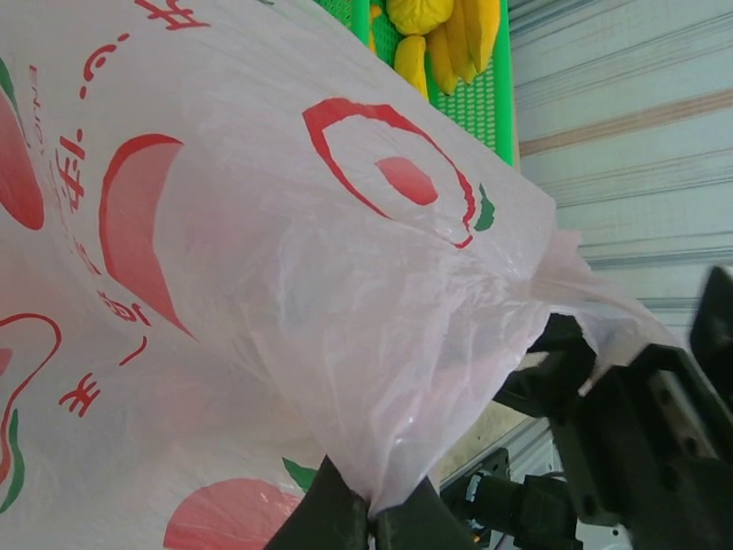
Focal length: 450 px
- How far from the camera would you say pixel (512, 461) is? Roughly is fine.
- 70 cm.
- Now find how far pixel (694, 515) is from pixel (704, 32). Roughly is fine.
- 78 cm.
- depth of pixel (694, 515)
Roughly is fine.
- 14 cm.
- Depth estimate for pixel (511, 488), please. Roughly is fine.
- 55 cm.
- Depth to pixel (704, 32), please. Roughly is fine.
- 65 cm.
- What depth does the camera see pixel (538, 172) at? Roughly is fine.
- 82 cm.
- How far off is pixel (506, 155) from whoever took this picture? Roughly is fine.
- 52 cm.
